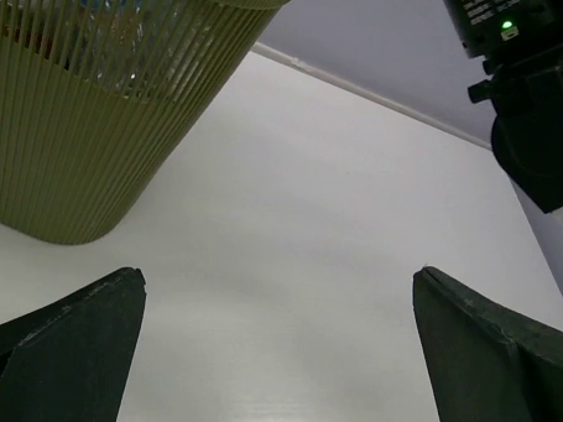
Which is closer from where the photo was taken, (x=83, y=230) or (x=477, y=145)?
(x=83, y=230)

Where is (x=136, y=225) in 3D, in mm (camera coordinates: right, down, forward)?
(-137, 14, 463)

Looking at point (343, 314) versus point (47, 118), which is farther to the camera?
point (343, 314)

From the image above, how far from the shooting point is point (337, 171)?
677 mm

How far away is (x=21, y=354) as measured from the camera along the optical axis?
0.283ft

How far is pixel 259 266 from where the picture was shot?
514 mm

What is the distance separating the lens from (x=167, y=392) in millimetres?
395

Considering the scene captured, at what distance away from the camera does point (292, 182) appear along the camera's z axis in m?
0.614

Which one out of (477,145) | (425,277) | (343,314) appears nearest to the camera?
(425,277)

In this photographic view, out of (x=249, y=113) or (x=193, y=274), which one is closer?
(x=193, y=274)

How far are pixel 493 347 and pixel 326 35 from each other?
2.500 feet

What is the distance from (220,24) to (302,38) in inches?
22.39

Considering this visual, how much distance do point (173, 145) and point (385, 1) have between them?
523 mm

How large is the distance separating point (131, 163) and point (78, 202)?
0.058 m

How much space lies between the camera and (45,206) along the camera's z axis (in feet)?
1.215

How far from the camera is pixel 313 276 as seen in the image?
546 millimetres

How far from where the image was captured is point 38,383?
9.1 cm

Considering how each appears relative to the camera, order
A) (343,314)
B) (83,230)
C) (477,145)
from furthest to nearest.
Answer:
(477,145) → (343,314) → (83,230)

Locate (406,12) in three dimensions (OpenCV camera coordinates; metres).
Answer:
(0.197, -0.312, 0.760)

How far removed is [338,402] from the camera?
0.473m

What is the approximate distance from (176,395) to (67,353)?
322 millimetres

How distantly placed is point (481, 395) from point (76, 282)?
1.233 feet

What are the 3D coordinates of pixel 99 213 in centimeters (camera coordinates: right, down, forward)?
(-14.6, 0.2, 39.2)
